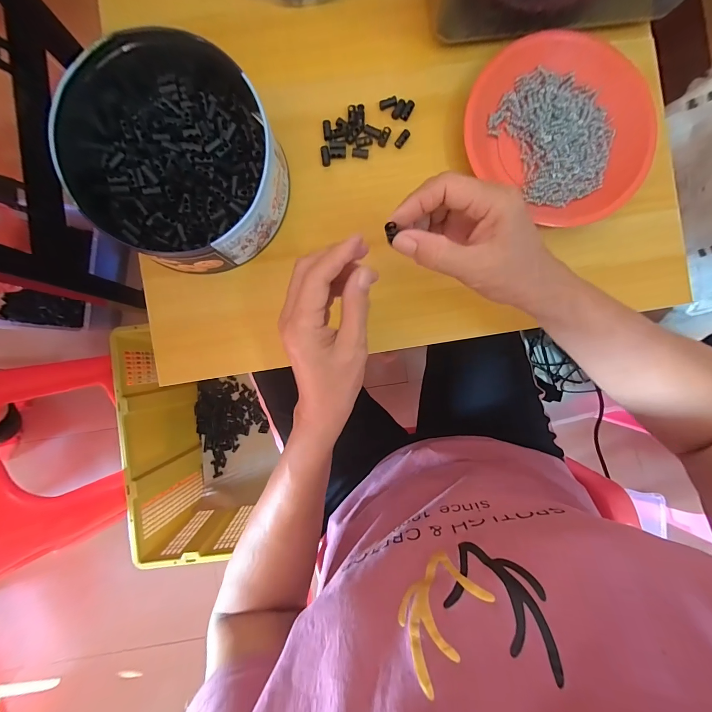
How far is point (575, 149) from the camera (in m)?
0.329
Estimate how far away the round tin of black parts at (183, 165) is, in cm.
31.4
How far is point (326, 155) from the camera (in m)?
0.345
